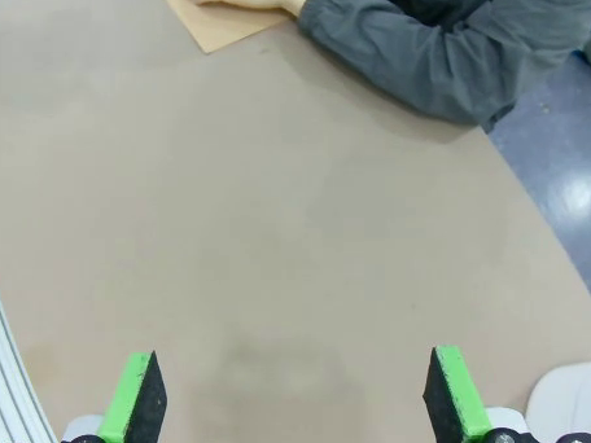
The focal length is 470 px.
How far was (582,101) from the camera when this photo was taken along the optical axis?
1.730 m

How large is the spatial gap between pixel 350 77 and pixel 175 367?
0.391 m

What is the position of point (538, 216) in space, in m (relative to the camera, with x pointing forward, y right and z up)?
(0.517, 0.293, 0.006)

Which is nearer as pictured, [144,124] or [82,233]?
[82,233]

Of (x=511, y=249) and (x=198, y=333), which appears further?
(x=511, y=249)

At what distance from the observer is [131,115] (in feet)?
1.713

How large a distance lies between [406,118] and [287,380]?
1.082 feet

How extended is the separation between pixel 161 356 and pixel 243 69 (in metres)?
0.346

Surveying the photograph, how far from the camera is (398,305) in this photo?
469 millimetres

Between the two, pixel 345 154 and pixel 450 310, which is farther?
pixel 345 154

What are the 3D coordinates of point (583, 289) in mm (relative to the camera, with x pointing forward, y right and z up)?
(490, 347, -82)

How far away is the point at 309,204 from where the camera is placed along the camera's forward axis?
1.639 ft

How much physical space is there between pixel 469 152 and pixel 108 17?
511 millimetres

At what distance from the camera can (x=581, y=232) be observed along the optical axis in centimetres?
152.5

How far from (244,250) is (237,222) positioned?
32 mm

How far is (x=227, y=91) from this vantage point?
541 mm

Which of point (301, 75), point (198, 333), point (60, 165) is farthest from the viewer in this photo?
point (301, 75)

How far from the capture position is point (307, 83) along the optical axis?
1.815ft

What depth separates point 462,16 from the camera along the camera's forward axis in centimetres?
57.3

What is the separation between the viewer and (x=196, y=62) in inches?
21.80

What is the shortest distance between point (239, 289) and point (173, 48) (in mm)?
320

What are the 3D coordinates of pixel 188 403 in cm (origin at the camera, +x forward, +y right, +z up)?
(42.1, -10.3, -17.4)

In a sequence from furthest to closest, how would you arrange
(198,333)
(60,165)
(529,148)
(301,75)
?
(529,148)
(301,75)
(60,165)
(198,333)
